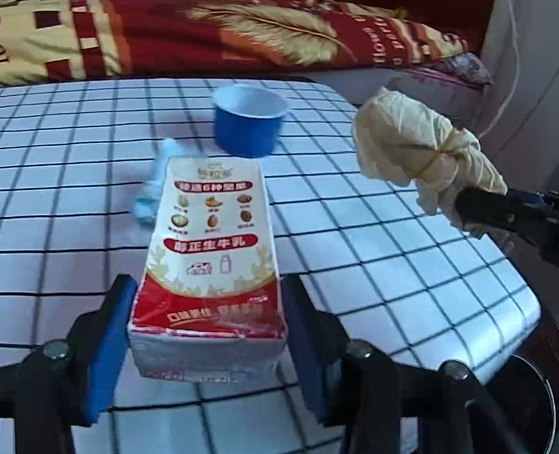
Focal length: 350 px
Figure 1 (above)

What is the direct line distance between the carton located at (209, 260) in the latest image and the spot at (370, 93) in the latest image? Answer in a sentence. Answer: The segment joining the carton located at (209, 260) in the latest image and the spot at (370, 93) in the latest image has a length of 74 centimeters.
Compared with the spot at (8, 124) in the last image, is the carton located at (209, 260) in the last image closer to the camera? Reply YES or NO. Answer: YES.
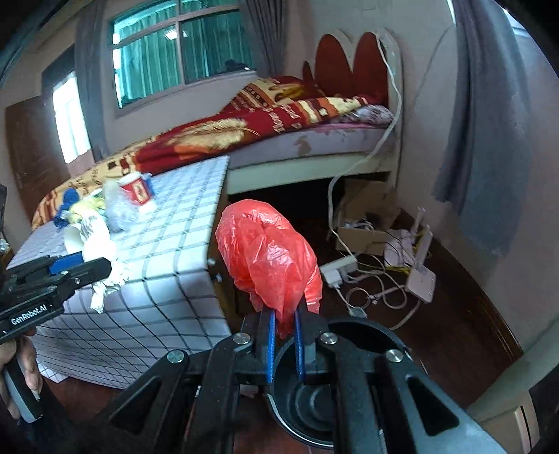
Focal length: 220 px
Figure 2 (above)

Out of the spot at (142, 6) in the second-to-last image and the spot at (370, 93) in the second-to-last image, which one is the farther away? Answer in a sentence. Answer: Of the spot at (142, 6) in the second-to-last image and the spot at (370, 93) in the second-to-last image, the more remote from the camera is the spot at (370, 93) in the second-to-last image.
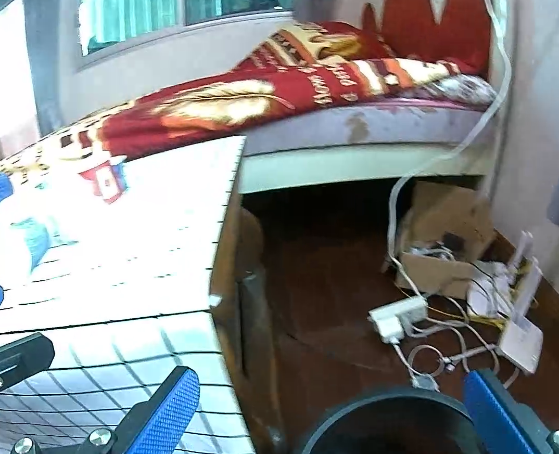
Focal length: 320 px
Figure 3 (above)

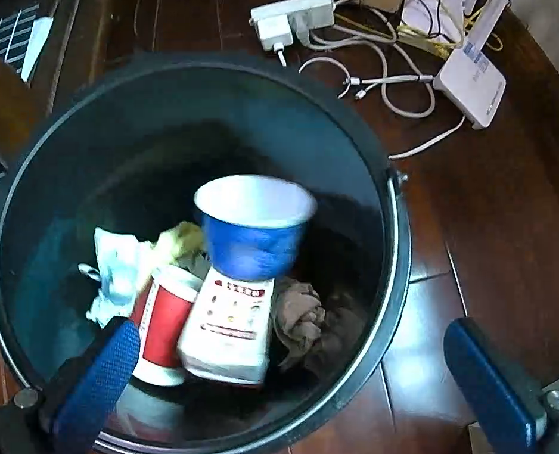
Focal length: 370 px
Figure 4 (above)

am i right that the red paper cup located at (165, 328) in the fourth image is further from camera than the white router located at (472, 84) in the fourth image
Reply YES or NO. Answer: NO.
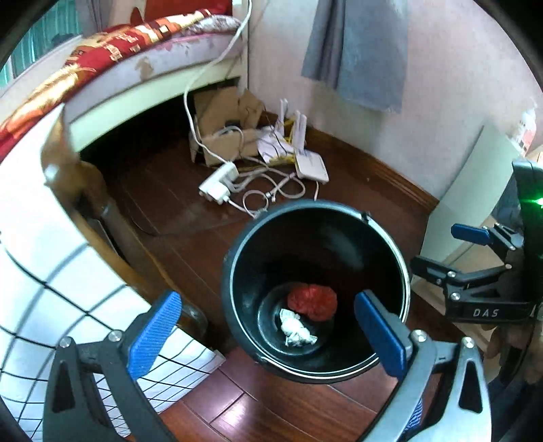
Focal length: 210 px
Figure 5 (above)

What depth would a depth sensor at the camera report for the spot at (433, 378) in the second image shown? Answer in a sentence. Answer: The distance from the camera to the spot at (433, 378) in the second image shown is 39 centimeters.
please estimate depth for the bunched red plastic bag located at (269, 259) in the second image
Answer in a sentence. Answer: From the lens, the bunched red plastic bag located at (269, 259) in the second image is about 10 centimeters away.
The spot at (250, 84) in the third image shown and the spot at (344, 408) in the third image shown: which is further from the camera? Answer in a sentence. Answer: Out of the spot at (250, 84) in the third image shown and the spot at (344, 408) in the third image shown, the one further from the camera is the spot at (250, 84) in the third image shown.
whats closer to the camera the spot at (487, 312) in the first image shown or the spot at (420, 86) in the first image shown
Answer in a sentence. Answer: Between the spot at (487, 312) in the first image shown and the spot at (420, 86) in the first image shown, the lens is nearest to the spot at (487, 312) in the first image shown.
